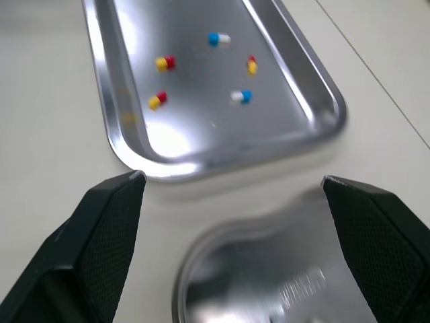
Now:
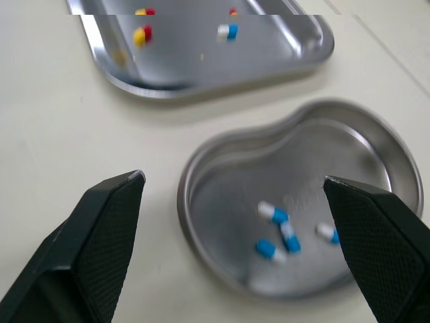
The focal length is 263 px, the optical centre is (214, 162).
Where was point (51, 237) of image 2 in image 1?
on the gripper
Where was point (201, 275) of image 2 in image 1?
out of view
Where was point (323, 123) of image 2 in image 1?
hidden
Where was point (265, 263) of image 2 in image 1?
out of view
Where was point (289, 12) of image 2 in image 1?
[305, 76]
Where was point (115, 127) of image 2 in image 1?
hidden
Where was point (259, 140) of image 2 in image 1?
[260, 225]
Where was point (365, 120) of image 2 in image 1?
hidden
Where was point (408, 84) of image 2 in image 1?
[421, 157]
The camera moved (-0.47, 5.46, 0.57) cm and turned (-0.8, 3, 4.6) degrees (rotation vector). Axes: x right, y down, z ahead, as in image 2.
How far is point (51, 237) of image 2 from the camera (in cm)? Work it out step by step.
Match in image 1: it moves with the camera, so can't triangulate
Estimated depth ≈ 6.0 cm
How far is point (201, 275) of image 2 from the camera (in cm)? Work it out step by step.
Match in image 1: out of view, so can't triangulate
Estimated depth ≈ 14.1 cm
